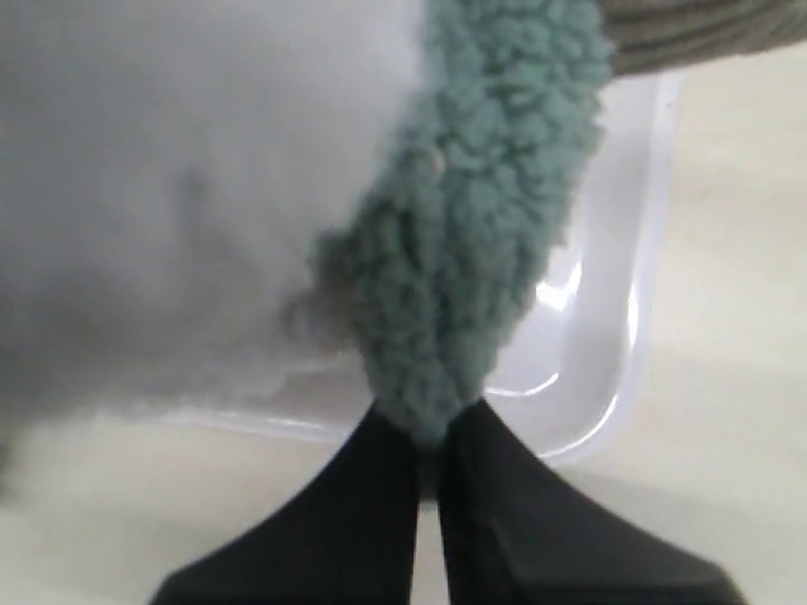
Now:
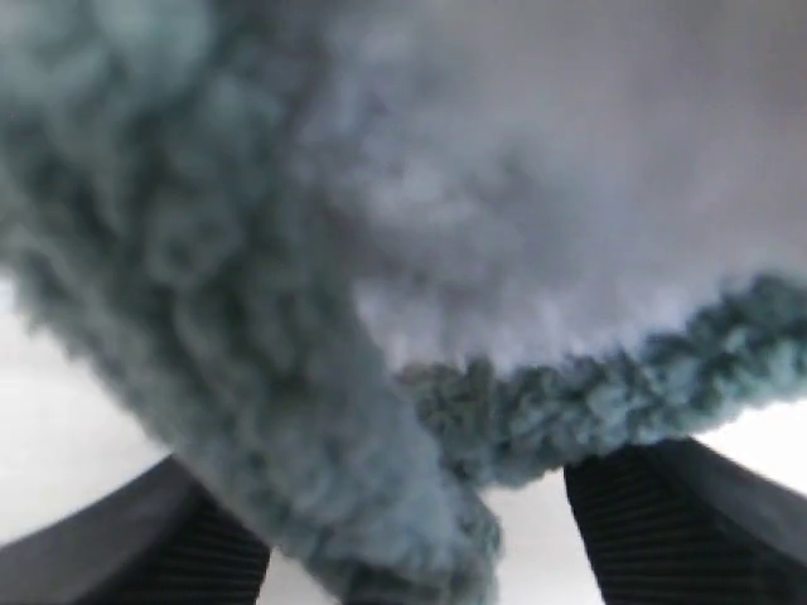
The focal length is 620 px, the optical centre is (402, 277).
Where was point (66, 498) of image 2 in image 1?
out of view
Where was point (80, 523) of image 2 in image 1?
on the gripper
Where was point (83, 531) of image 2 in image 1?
on the gripper
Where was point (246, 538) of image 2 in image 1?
on the gripper
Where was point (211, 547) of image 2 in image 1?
on the gripper
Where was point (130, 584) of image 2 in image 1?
on the gripper
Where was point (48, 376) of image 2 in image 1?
out of view
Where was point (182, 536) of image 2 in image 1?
on the gripper
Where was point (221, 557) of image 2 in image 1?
on the gripper
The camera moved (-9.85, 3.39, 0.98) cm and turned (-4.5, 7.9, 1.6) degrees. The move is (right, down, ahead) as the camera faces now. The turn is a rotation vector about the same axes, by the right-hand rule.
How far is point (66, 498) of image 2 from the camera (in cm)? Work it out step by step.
In image 1: out of view, so can't triangulate
Depth by eye ≈ 13.9 cm
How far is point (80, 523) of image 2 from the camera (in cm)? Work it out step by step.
In image 1: it moves with the camera, so can't triangulate
Depth by eye ≈ 7.0 cm
